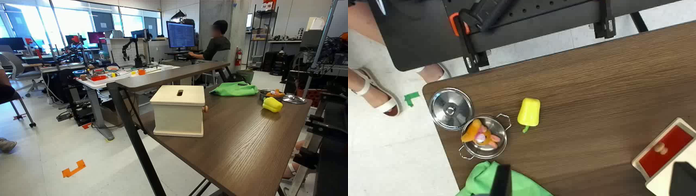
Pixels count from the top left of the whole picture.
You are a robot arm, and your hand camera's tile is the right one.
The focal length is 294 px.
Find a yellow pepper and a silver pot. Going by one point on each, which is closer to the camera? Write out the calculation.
Yellow pepper: pixel (529, 111), depth ≈ 59.7 cm
Silver pot: pixel (499, 129), depth ≈ 65.9 cm
Depths: 59.7 < 65.9
Closer to the camera: yellow pepper
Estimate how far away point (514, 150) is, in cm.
69.0
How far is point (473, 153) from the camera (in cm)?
67.5
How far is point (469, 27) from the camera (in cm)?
57.1
